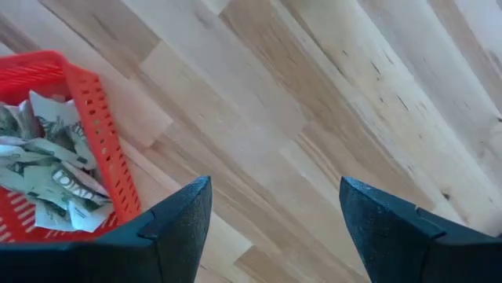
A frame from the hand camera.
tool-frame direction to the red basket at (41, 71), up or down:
up
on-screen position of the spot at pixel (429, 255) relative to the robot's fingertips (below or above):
below
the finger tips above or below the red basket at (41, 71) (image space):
below
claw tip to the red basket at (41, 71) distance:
18.1 cm
